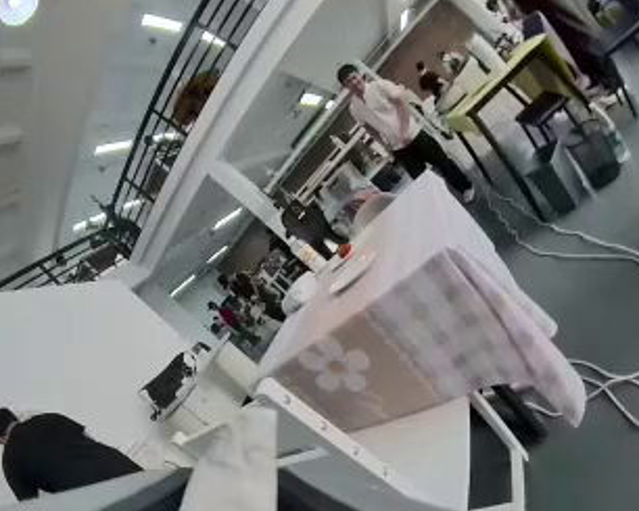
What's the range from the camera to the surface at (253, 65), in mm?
Roughly 3429 millimeters.
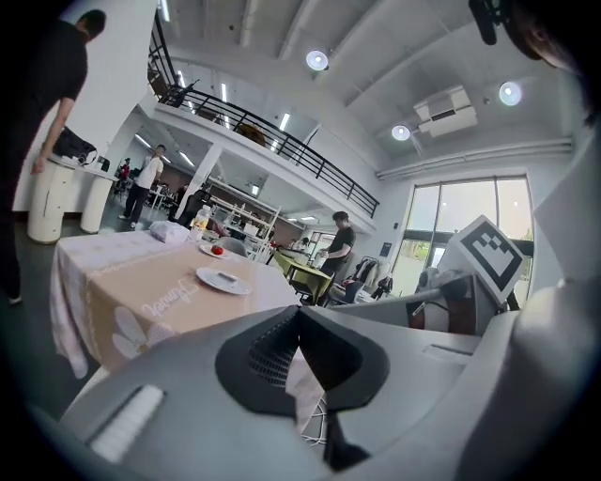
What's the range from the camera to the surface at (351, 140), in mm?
Roughly 4059 millimeters.
